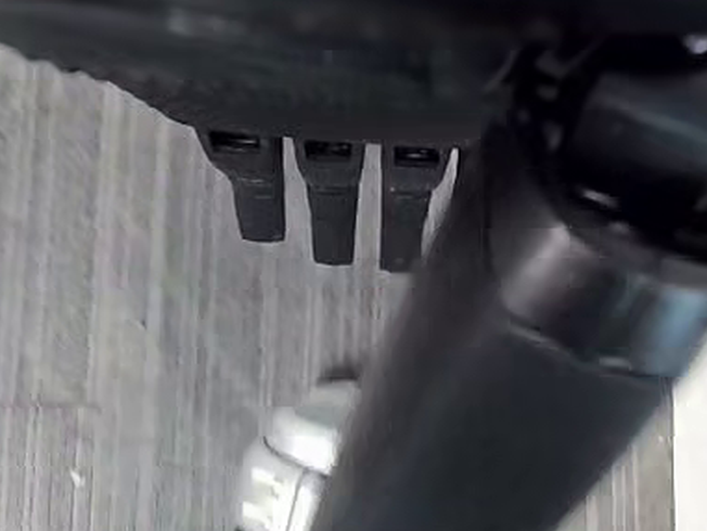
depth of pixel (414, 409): 64 mm
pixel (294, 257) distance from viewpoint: 650 mm
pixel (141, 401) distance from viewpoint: 615 mm
